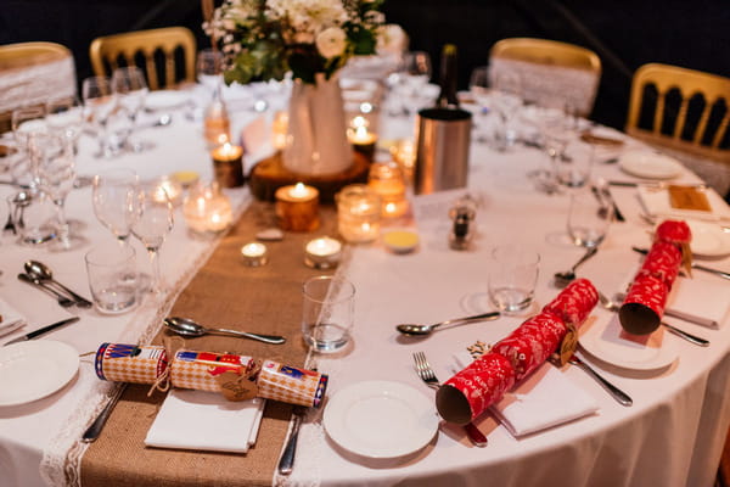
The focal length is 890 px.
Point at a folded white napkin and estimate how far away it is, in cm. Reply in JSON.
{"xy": [539, 401], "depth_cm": 121.2}
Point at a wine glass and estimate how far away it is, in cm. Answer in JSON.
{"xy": [59, 184], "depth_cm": 154.9}
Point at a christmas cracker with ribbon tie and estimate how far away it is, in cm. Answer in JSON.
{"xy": [209, 373], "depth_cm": 119.8}
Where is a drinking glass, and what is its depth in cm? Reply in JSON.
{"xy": [152, 225], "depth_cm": 143.6}
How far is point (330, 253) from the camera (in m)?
1.558
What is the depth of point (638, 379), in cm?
127.1
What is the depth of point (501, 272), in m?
1.437
